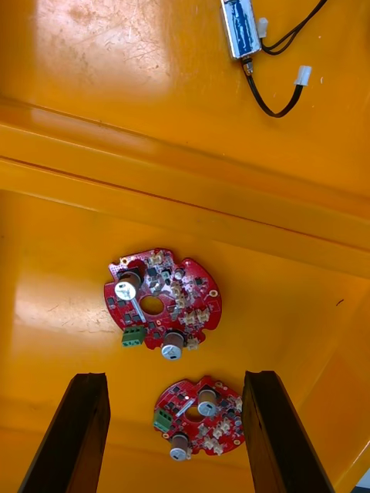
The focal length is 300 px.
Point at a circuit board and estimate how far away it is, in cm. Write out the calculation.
Position in the image: (188, 298)
Edge pixels: (105, 298), (220, 298)
Size in pixels = 220 − 105 = 115 px
Physical size ≈ 9.0 cm
Depth = focal length × physical size / size in pixels = 300 × 9.0 / 115 = 23.5 cm
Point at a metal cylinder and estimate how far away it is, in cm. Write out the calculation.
Position in the image: (207, 403)
Edge pixels: (198, 402), (216, 402)
Size in pixels = 216 − 198 = 18 px
Physical size ≈ 1.5 cm
Depth = focal length × physical size / size in pixels = 300 × 1.5 / 18 = 25.0 cm
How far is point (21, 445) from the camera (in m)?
0.292
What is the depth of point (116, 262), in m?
0.229
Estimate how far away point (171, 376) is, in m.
0.273
